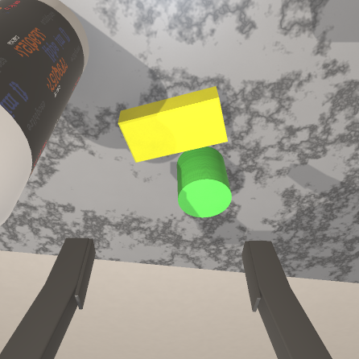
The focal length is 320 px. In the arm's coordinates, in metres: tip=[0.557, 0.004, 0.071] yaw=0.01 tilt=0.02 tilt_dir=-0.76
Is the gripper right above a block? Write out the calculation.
Block: pixel (174, 125)
Where the gripper would land: (168, 127)
Gap right in the image ≈ 0.003 m
Gap up in the image ≈ 0.002 m
Image right, in the arm's axes = (cos(yaw), sin(yaw)) = (cos(0.01), sin(0.01)) = (1.000, 0.010)
Image up, in the arm's axes = (-sin(yaw), cos(yaw)) = (-0.010, 1.000)
Move = gap right · image right + gap up · image up = 0.003 · (1.000, 0.010) + 0.002 · (-0.010, 1.000) = (0.003, 0.002) m
New position = tip + move = (0.557, 0.004) + (0.003, 0.002) = (0.560, 0.006) m
Length of the move = √(0.003² + 0.002²) = 0.004 m
Lined up (within 0.02 m)? 0.004 < 0.02, so yes
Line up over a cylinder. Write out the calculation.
Cylinder: pixel (203, 183)
Where the gripper would land: (168, 127)
Gap right in the image ≈ 0.023 m
Gap up in the image ≈ -0.030 m
Image right, in the arm's axes = (cos(yaw), sin(yaw)) = (cos(0.01), sin(0.01)) = (1.000, 0.010)
Image up, in the arm's axes = (-sin(yaw), cos(yaw)) = (-0.010, 1.000)
Move = gap right · image right + gap up · image up = 0.023 · (1.000, 0.010) + (-0.030) · (-0.010, 1.000) = (0.023, -0.030) m
New position = tip + move = (0.557, 0.004) + (0.023, -0.030) = (0.580, -0.026) m
Length of the move = √(0.023² + (-0.030)²) = 0.038 m
Already lined up (within 0.02 m)? 0.038 ≥ 0.02, so no
